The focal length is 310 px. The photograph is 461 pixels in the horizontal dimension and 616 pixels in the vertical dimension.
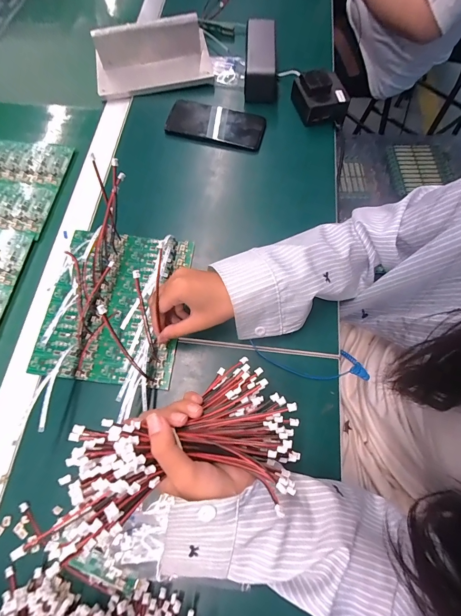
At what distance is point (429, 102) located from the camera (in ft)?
4.38

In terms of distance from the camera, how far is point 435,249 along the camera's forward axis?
0.31m

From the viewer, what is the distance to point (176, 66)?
1.730 feet

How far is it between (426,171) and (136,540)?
1.10 meters

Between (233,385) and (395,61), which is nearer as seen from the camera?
(233,385)

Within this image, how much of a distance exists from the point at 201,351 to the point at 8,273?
27.3 centimetres

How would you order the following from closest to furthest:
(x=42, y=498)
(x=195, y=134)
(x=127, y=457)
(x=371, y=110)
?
1. (x=127, y=457)
2. (x=42, y=498)
3. (x=195, y=134)
4. (x=371, y=110)

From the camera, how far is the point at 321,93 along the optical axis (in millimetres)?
466

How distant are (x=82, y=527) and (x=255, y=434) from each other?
0.14 meters

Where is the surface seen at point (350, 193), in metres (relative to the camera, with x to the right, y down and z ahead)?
(0.342, -0.327, 0.872)

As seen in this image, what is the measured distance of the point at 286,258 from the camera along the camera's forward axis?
1.118 feet

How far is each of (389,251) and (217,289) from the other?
20.2 cm

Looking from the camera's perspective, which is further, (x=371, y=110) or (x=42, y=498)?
(x=371, y=110)

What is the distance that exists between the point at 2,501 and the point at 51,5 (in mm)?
922

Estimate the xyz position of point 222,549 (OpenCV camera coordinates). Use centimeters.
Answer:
(-0.6, 19.1, 24.3)

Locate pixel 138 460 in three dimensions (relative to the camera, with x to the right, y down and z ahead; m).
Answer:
(-0.066, 0.109, 0.220)

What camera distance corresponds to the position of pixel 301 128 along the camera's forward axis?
50.4cm

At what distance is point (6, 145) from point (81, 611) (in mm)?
591

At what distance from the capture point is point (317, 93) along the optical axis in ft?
1.53

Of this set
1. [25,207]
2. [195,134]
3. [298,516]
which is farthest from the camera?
[195,134]

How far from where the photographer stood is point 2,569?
29.0 centimetres

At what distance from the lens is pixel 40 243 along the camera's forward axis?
0.42 m

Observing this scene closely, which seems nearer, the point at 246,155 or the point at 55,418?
the point at 55,418
